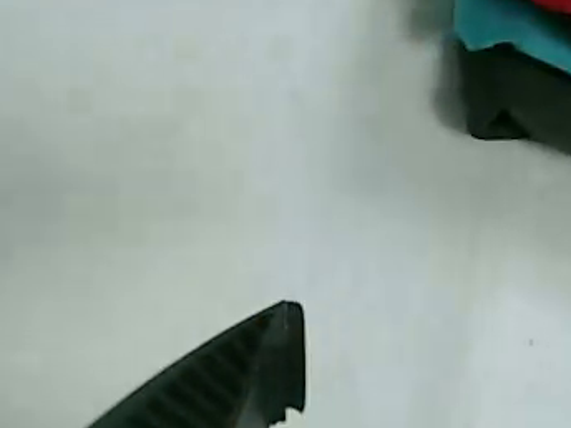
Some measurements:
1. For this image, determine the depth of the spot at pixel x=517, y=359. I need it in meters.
Approx. 0.254 m.
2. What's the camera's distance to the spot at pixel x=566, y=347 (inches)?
Approx. 10.1 in.
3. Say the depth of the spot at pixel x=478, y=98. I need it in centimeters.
Approx. 25.4 cm.
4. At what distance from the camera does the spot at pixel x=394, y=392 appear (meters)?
Approx. 0.248 m.
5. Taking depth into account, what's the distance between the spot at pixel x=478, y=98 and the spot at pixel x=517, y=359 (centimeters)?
Approx. 9.1 cm.
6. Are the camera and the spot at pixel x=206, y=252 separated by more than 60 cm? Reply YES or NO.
NO.
